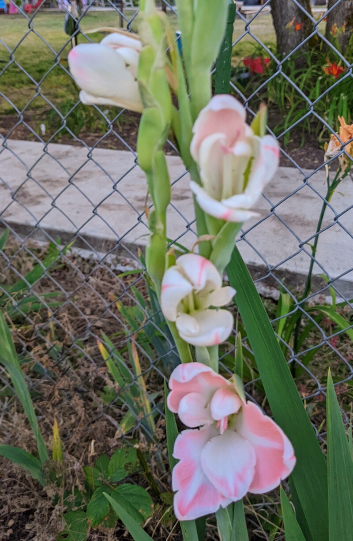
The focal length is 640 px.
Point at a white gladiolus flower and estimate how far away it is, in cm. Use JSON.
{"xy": [230, 160], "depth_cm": 39.8}
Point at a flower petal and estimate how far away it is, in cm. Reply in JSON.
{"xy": [265, 448], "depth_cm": 45.1}
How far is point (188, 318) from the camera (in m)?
0.419
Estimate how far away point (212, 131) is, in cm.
39.2
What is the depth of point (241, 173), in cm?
40.8
